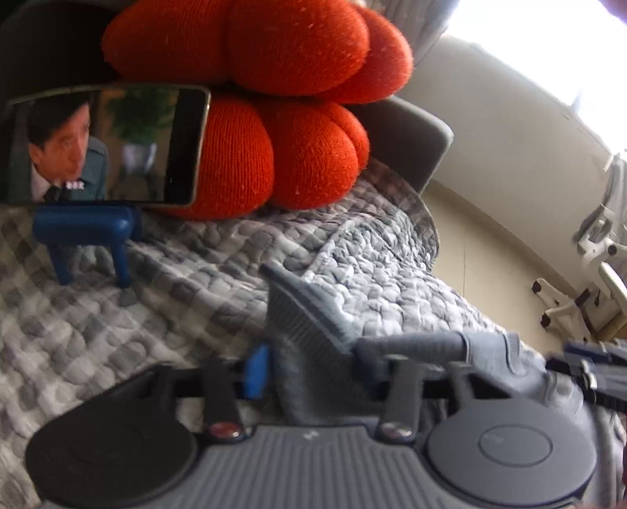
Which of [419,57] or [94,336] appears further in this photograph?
[419,57]

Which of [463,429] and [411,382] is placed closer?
[463,429]

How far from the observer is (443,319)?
0.227m

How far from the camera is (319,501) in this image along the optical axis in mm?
41

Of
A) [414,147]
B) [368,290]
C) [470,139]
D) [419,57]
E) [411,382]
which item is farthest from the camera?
[470,139]

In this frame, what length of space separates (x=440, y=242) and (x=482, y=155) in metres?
0.785

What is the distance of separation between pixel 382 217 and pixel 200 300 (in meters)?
0.250

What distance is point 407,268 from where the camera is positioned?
29.9 cm

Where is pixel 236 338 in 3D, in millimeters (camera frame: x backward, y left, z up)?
(-166, 44, -37)

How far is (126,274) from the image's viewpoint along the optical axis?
0.169 m

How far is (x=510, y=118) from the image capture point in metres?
1.295

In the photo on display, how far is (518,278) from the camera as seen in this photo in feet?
4.528

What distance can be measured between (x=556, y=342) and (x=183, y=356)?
5.437ft

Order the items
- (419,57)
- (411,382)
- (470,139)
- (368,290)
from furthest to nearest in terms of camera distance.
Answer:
(470,139)
(419,57)
(368,290)
(411,382)

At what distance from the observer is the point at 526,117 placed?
1.237 m

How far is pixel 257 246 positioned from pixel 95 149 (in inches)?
5.70

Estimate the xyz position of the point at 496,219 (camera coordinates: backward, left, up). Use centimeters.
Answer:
(-165.9, -125.1, 37.8)

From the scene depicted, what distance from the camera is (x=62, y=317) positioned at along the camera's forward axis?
138 millimetres

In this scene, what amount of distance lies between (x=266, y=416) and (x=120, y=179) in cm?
15.7

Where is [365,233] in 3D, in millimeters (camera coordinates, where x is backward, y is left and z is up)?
(-296, -56, 44)

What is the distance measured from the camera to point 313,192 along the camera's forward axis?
0.841 feet

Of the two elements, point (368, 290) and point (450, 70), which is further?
point (450, 70)

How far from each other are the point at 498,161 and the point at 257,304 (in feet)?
6.332
